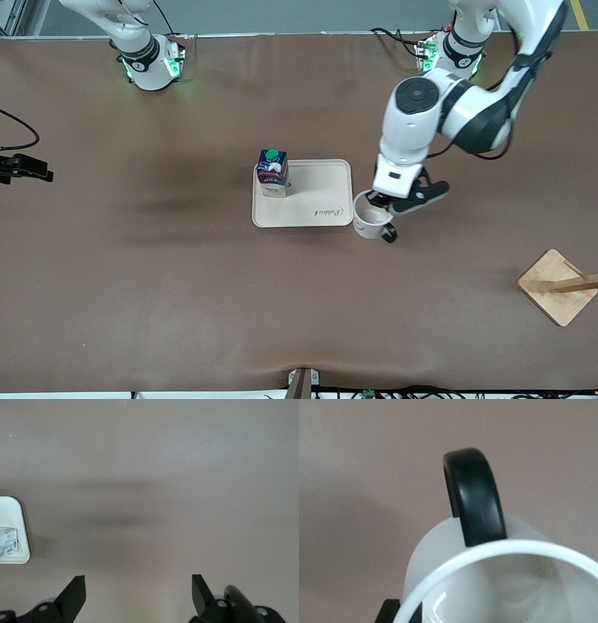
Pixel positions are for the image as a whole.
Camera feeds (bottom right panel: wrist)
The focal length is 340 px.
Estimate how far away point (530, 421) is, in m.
0.394
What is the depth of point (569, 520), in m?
0.388
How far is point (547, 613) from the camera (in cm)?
18.0
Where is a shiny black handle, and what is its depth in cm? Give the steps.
Location: (475, 495)
Edge pixels: (463, 448), (484, 542)
Apparent span = √((484 − 463)² + (542 − 448)²) = 96 px
Real span ≈ 3.8 cm
Depth = focal length × real span / apparent span = 340 × 3.8 / 96 = 13.5 cm
